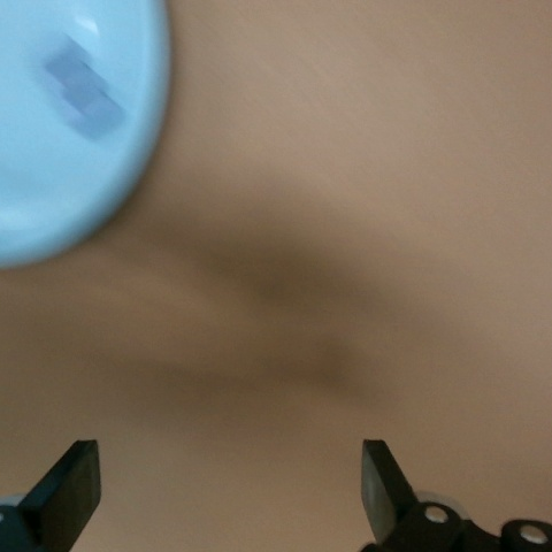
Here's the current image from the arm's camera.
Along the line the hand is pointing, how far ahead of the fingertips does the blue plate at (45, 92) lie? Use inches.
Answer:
2.2in.
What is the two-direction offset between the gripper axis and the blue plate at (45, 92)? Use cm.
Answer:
Left 9.0cm and up 14.6cm.
